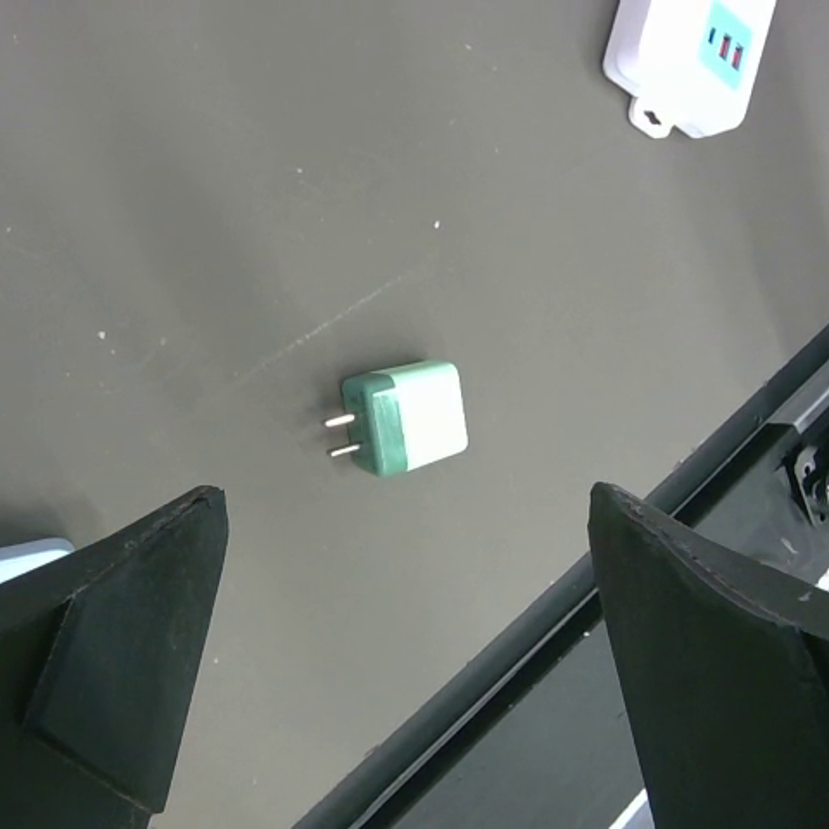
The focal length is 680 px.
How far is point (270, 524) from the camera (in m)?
0.282
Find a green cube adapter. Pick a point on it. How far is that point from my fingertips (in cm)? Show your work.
Where the fingertips would meet: at (405, 502), depth ~ 14.9 cm
Green cube adapter: at (405, 410), depth ~ 27.6 cm
Ahead = object depth - fingertip depth = 27.6 - 14.9 = 12.7 cm
Right of the fingertips ~ 0.1 cm
Down from the fingertips ~ -2.1 cm
Straight-line distance = sqrt(ahead**2 + right**2 + down**2) = sqrt(12.7**2 + 0.1**2 + (-2.1)**2) = 12.9 cm
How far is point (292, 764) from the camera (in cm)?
30.0
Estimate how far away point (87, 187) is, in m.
0.235
